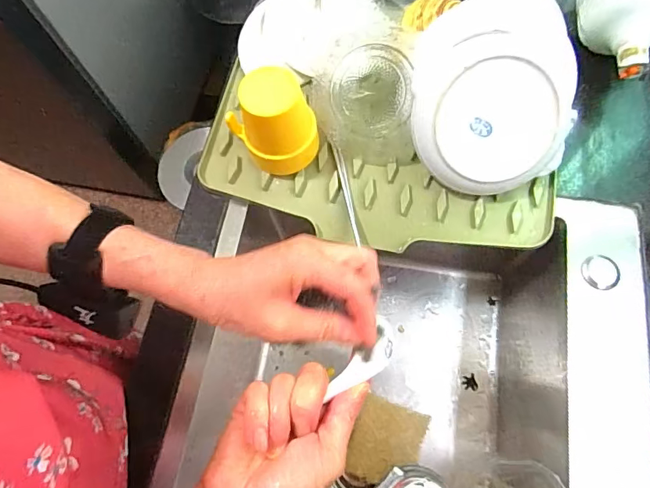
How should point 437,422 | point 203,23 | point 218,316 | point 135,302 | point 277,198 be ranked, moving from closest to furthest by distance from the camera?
point 218,316 < point 135,302 < point 277,198 < point 437,422 < point 203,23

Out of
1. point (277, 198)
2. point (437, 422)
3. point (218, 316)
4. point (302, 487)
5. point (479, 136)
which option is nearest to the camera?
point (302, 487)

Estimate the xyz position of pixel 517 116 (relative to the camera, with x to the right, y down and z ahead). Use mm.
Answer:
(188, -124, 429)

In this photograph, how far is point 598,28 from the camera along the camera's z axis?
19.85 inches

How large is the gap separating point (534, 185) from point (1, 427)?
0.49m

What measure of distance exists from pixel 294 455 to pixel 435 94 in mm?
346

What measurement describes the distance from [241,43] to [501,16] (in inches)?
12.70

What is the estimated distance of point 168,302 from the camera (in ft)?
1.00

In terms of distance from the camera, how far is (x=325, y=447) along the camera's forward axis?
0.28m

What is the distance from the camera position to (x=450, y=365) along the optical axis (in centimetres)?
60.4

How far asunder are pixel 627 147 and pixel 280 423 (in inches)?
19.63

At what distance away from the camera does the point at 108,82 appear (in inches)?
57.40

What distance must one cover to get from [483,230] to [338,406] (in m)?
0.27

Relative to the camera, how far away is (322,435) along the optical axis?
288 millimetres

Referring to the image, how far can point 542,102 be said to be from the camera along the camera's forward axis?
42.2 centimetres

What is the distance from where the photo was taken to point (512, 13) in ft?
1.41

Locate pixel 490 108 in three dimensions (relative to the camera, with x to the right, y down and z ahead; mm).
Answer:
(161, -132, 428)

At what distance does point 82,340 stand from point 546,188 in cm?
54.7

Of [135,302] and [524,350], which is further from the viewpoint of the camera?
[524,350]

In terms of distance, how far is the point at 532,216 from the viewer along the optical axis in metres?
0.47

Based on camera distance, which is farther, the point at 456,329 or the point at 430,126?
the point at 456,329

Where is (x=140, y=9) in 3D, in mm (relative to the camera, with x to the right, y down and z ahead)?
(-600, -764, 1429)

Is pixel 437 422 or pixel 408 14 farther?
pixel 437 422
